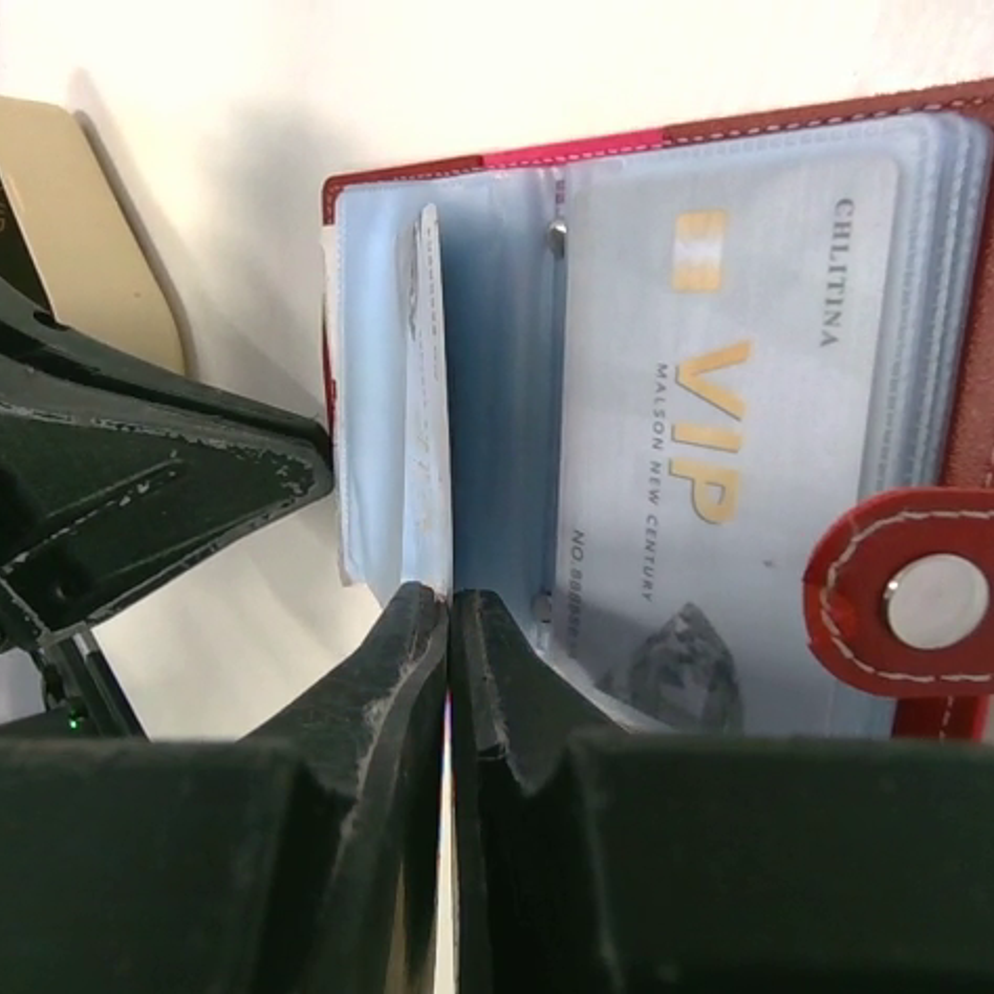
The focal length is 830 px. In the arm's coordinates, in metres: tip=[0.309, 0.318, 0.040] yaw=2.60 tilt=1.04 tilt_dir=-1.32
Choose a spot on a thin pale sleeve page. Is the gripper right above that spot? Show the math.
Thin pale sleeve page: at (424, 378)
Spot straight below the gripper: (511, 590)
Offset right in the image ~ -0.009 m
Offset up in the image ~ 0.040 m
Image right, in the arm's axes = (cos(yaw), sin(yaw)) = (cos(2.60), sin(2.60)) = (-0.857, 0.516)
Image up, in the arm's axes = (-sin(yaw), cos(yaw)) = (-0.516, -0.857)
Move = offset right * image right + offset up * image up = -0.009 * (-0.857, 0.516) + 0.040 * (-0.516, -0.857) = (-0.013, -0.039) m
Goal = tip + move = (0.309, 0.318) + (-0.013, -0.039) = (0.296, 0.279) m
Length of the move = sqrt((-0.013)**2 + (-0.039)**2) = 0.041 m
Lined up (within 0.02 m)? 0.041 >= 0.02, so no
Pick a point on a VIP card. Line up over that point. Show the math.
VIP card: at (722, 420)
Spot straight below the gripper: (511, 590)
Offset right in the image ~ 0.043 m
Offset up in the image ~ 0.037 m
Image right, in the arm's axes = (cos(yaw), sin(yaw)) = (cos(2.60), sin(2.60)) = (-0.857, 0.516)
Image up, in the arm's axes = (-sin(yaw), cos(yaw)) = (-0.516, -0.857)
Move = offset right * image right + offset up * image up = 0.043 * (-0.857, 0.516) + 0.037 * (-0.516, -0.857) = (-0.056, -0.010) m
Goal = tip + move = (0.309, 0.318) + (-0.056, -0.010) = (0.253, 0.308) m
Length of the move = sqrt((-0.056)**2 + (-0.010)**2) = 0.057 m
Lined up before the move (within 0.02 m)? 0.057 >= 0.02, so no
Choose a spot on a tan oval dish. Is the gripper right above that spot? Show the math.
Tan oval dish: at (72, 242)
Spot straight below the gripper: (511, 590)
Offset right in the image ~ -0.212 m
Offset up in the image ~ 0.078 m
Image right, in the arm's axes = (cos(yaw), sin(yaw)) = (cos(2.60), sin(2.60)) = (-0.857, 0.516)
Image up, in the arm's axes = (-sin(yaw), cos(yaw)) = (-0.516, -0.857)
Move = offset right * image right + offset up * image up = -0.212 * (-0.857, 0.516) + 0.078 * (-0.516, -0.857) = (0.141, -0.176) m
Goal = tip + move = (0.309, 0.318) + (0.141, -0.176) = (0.450, 0.142) m
Length of the move = sqrt(0.141**2 + (-0.176)**2) = 0.226 m
Lined up (within 0.02 m)? 0.226 >= 0.02, so no
